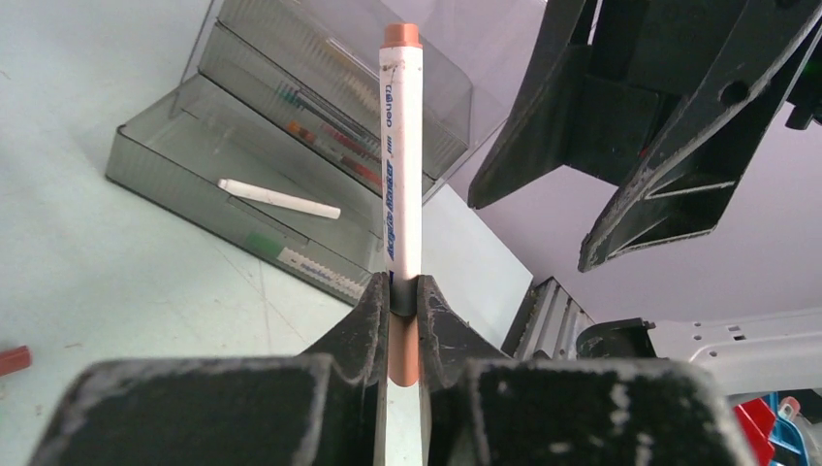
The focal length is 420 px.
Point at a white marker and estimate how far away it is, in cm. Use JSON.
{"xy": [400, 50], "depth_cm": 11.7}
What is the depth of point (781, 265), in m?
0.586
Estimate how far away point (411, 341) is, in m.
0.087
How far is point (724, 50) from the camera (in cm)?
15.0
